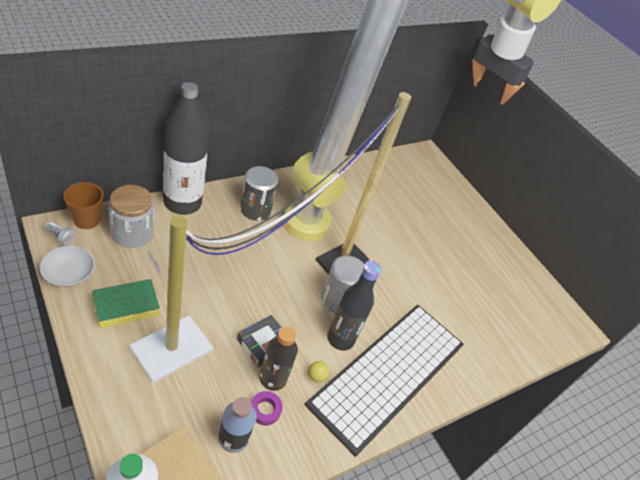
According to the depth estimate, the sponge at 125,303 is 43.0 in from the camera.
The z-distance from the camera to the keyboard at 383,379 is 44.1 in.
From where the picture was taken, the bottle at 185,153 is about 46.4 in away.
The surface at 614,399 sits 92.2 in from the camera.
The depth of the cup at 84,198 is 48.4 in.
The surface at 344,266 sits 45.8 in from the camera.
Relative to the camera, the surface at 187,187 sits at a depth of 49.2 in.
